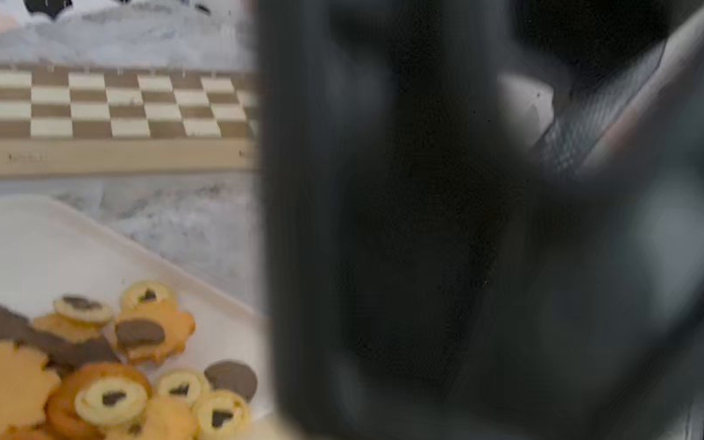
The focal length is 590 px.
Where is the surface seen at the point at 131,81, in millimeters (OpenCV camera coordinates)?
(-174, -98, 535)

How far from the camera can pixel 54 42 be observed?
0.653 meters

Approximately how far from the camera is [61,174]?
1.526 feet

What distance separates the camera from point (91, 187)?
1.499 ft

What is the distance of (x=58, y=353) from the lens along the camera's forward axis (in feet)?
0.943

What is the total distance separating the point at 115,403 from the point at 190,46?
490 millimetres

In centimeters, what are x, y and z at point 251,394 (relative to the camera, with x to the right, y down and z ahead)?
(-5.2, 8.8, 31.1)

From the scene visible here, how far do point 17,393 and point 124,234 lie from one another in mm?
158

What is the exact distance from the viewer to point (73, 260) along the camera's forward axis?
0.386m

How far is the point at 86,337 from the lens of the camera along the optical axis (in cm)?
31.9

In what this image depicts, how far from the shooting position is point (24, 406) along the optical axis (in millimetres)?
270

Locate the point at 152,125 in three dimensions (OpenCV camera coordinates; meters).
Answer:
(-0.144, -0.059, 0.483)

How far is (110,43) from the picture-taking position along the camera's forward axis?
66.8 centimetres

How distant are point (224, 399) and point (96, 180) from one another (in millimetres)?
229

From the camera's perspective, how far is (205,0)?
0.869 meters
